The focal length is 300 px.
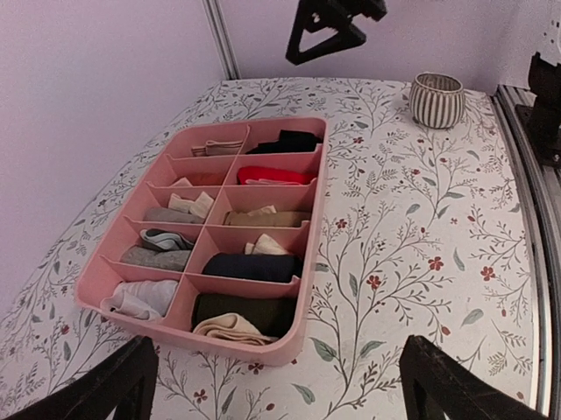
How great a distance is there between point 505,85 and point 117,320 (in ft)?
2.812

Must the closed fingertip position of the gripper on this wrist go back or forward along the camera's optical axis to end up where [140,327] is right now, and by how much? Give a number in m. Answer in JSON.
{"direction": "forward", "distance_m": 0.129}

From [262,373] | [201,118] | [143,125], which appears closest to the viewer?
[262,373]

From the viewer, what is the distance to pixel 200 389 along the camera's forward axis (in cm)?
24.4

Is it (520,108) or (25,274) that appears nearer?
(25,274)

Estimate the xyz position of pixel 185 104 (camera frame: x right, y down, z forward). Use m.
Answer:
(-0.235, -0.257, 0.705)

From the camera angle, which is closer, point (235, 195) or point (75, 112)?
point (235, 195)

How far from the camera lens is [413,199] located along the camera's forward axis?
0.359m

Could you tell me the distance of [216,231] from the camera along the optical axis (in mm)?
304

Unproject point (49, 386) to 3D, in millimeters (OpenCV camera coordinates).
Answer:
(-289, 228, 252)

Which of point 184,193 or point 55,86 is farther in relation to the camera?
point 55,86

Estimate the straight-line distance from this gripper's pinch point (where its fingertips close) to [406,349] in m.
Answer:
0.045

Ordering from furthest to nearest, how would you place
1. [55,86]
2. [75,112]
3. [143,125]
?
[143,125] > [75,112] > [55,86]

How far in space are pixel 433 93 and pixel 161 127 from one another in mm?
573

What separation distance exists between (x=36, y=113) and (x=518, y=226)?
0.732 metres

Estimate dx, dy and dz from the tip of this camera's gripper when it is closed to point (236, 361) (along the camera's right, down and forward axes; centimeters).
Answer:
(-4.1, 9.9, 16.7)

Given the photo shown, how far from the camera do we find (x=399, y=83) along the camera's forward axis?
0.597 meters

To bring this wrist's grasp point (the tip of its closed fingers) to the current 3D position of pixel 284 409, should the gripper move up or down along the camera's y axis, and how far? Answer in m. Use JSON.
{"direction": "down", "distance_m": 0.127}

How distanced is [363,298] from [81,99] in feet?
1.831

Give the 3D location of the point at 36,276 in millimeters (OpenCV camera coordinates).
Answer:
(-418, 123, 390)

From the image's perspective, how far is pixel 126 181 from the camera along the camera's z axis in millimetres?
523

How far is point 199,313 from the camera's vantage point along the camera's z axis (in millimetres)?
263

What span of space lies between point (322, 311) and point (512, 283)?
21.3cm

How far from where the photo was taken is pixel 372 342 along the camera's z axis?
9.79 inches

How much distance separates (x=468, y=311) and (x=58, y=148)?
0.639 metres

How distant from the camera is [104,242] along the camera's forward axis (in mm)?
297

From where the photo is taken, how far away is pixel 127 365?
7.4 cm
